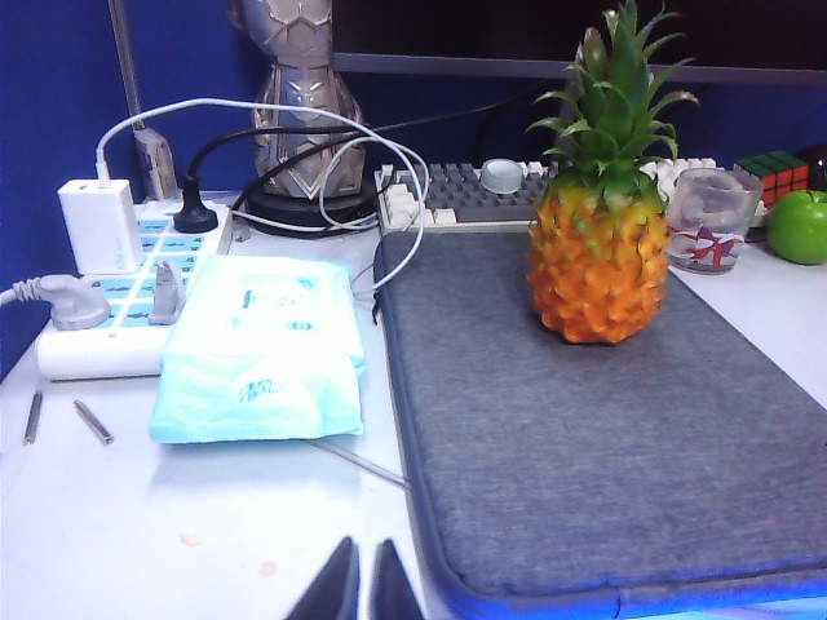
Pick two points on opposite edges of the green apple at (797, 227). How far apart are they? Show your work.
True size ≈ 7.6 cm
Edges: (797, 190), (797, 261)
Apparent size = 261 - 190 = 71 px
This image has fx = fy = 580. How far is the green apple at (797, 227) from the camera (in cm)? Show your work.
Depth = focal length × true size / apparent size = 580 × 7.6 / 71 = 62.1 cm
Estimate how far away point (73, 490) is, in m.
0.324
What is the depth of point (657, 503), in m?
0.299
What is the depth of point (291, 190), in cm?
63.9
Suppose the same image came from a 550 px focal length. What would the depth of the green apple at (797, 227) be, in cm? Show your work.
Depth = focal length × true size / apparent size = 550 × 7.6 / 71 = 58.9 cm
